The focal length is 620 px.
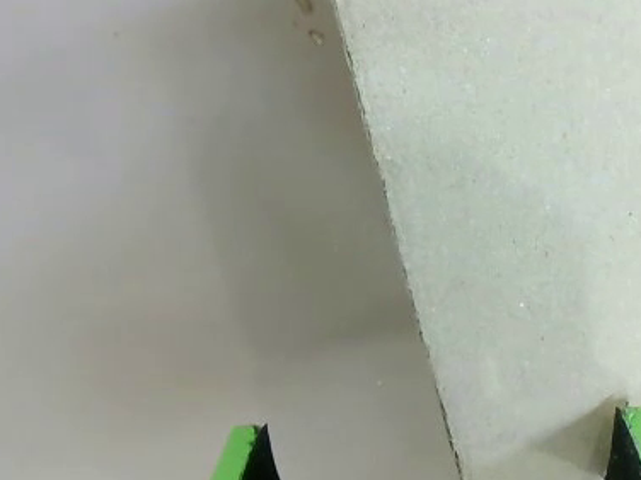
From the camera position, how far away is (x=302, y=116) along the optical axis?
9.19 inches

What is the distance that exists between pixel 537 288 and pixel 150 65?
16.9 cm

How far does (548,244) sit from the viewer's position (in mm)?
118

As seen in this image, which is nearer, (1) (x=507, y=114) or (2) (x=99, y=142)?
(1) (x=507, y=114)

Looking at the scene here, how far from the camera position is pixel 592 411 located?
0.130 m

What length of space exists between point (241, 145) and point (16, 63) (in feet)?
0.324

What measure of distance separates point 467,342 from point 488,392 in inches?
0.52

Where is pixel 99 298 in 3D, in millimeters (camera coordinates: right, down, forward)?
(-92, 24, 247)

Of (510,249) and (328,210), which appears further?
(328,210)

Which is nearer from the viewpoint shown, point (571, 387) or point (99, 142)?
point (571, 387)

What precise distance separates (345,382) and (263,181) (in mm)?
94

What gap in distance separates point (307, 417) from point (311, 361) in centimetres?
2.8

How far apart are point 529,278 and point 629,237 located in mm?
25

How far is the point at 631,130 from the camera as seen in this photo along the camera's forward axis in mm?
115

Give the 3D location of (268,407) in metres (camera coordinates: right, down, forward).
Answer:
(-0.024, 0.073, 0.265)

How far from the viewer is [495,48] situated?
0.108 metres

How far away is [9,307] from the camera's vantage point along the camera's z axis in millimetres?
245

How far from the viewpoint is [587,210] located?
0.118m

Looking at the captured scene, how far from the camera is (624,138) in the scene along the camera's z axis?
115 millimetres

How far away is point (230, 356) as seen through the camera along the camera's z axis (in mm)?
257

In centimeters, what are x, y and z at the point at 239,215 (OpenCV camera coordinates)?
(-3.2, -1.0, 24.2)
